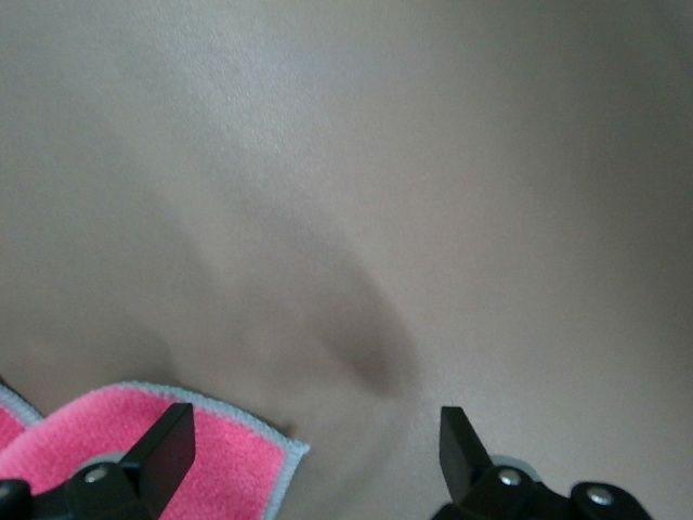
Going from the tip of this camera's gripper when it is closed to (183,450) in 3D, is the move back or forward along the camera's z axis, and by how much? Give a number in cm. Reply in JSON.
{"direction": "back", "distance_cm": 2.4}

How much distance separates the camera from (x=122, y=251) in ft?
0.535

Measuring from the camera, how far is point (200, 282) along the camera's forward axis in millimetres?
167

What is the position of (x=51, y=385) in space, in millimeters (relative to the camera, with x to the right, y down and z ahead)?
(-115, 48, 161)

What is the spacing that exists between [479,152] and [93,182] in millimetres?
157

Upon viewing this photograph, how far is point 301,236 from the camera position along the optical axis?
0.561ft

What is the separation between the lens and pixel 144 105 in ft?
0.535

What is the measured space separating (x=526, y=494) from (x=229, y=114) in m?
0.161

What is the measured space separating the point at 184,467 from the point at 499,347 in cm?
13.2

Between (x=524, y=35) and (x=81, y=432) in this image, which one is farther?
(x=524, y=35)

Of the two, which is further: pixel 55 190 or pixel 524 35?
pixel 524 35

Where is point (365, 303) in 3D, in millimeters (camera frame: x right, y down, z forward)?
(7, 18, 175)

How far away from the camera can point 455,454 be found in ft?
0.415

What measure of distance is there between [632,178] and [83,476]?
0.755 feet

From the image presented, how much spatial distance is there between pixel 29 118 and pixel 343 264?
133mm

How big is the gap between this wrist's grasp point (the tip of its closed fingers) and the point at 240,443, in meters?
0.035

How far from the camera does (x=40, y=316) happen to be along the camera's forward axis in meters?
0.160

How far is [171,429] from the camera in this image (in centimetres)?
13.0

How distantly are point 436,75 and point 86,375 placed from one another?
187 mm

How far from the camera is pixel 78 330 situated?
161mm

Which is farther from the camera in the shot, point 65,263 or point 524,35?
point 524,35

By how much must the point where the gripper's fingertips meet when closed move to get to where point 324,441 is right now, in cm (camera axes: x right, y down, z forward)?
(0.0, 1.5, 1.0)

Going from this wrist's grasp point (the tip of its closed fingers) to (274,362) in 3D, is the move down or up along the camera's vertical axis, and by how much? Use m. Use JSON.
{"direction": "up", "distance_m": 0.019}

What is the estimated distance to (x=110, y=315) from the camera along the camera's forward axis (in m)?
0.163

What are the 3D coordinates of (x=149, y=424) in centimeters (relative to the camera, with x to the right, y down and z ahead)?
(-7.7, 6.2, 16.0)
